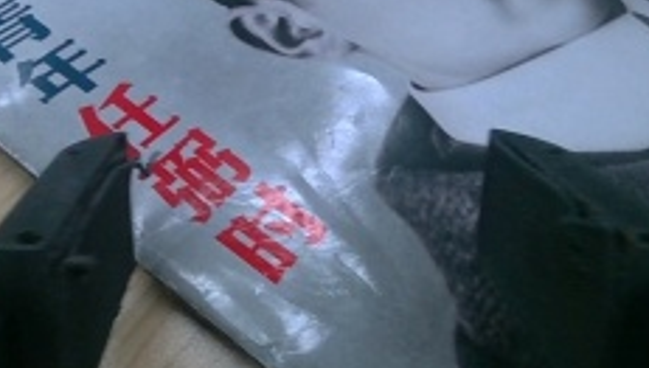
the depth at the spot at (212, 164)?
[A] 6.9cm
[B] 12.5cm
[B] 12.5cm
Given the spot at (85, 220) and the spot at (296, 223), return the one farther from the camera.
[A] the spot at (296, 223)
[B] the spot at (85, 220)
[A] the spot at (296, 223)
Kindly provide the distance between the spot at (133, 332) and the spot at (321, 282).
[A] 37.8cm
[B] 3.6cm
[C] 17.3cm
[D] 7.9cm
[B] 3.6cm
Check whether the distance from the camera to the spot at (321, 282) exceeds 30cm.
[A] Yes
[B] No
[B] No
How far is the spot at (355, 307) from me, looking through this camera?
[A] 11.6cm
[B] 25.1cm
[A] 11.6cm
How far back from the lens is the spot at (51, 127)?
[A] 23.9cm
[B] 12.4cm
[B] 12.4cm
